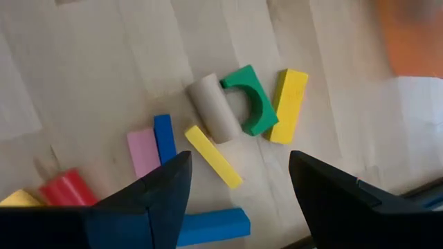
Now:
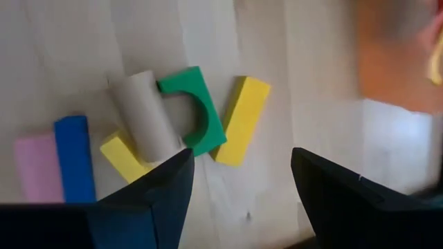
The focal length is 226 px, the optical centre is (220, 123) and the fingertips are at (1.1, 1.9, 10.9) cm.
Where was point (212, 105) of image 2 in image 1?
[264, 93]
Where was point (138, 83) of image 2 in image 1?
[207, 82]
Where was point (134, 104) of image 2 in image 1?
[207, 98]
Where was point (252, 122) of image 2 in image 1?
[297, 105]
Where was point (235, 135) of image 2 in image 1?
[284, 117]
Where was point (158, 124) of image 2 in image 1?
[225, 112]
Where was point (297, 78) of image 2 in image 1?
[330, 65]
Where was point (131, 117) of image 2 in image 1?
[204, 108]
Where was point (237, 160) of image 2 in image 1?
[288, 139]
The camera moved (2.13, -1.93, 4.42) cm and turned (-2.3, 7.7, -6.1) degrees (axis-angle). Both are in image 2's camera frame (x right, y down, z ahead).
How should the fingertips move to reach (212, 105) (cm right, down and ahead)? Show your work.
Same point in image 1: (264, 93)
Lens distortion: small
With the camera's turn undone = (264, 93) rotated by (2.3, -7.7, 6.1) degrees = (237, 88)
Parallax in x = 237 − 212 = 25 px
Pixels from centre = 237 − 220 = 17 px
Depth = (focal length × move right − pixels from centre × move ahead) / parallax = (226 × 2.13 − 17 × 4.42) / 25 = (481.38 − 75.14) / 25 = 406.24 / 25 = 16.2 cm
Right of the camera = (x − centre x) × depth / focal length = (212 − 220) × 16.2 / 226 = -0.6 cm
Down from the camera = (y − centre y) × depth / focal length = (105 − 123) × 16.2 / 226 = -1.3 cm
From the fingertips = (right, down, depth) − fingertips = (-0.6, -1.3, 16.2) − (1.1, 1.9, 10.9) = (-1.7, -3.2, 5.3) cm
Between the fingers? no
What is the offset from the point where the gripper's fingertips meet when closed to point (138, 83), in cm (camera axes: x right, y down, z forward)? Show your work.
Same point in image 1: (207, 82)
Lens distortion: small
With the camera's turn undone = (207, 82) rotated by (2.3, -7.7, 6.1) degrees = (181, 69)
Parallax in x = 181 − 138 = 43 px
Pixels from centre = 181 − 220 = -39 px
Depth = (focal length × move right − pixels from centre × move ahead) / parallax = (226 × 2.13 − (-39) × 4.42) / 43 = (481.38 − (-172.38)) / 43 = 653.76 / 43 = 15.2 cm
Right of the camera = (x − centre x) × depth / focal length = (138 − 220) × 15.2 / 226 = -5.5 cm
Down from the camera = (y − centre y) × depth / focal length = (83 − 123) × 15.2 / 226 = -2.7 cm
From the fingertips = (right, down, depth) − fingertips = (-5.5, -2.7, 15.2) − (1.1, 1.9, 10.9) = (-6.6, -4.6, 4.3) cm
Between the fingers? no
